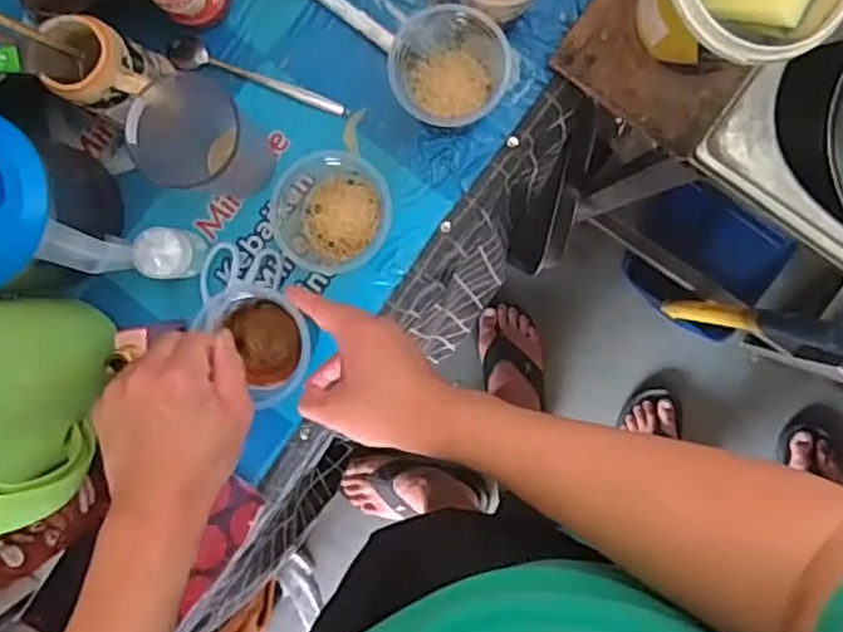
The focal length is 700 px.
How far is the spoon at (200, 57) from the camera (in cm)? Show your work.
Opposite edges: (166, 53), (344, 106)
Actual size across the line of sight ~ 16.9 cm
Size in pixels = sqrt((344 - 166)**2 + (106 - 53)**2) = 186 px
Depth = focal length * actual size / size in pixels = 700 * 16.9 / 186 = 63.6 cm
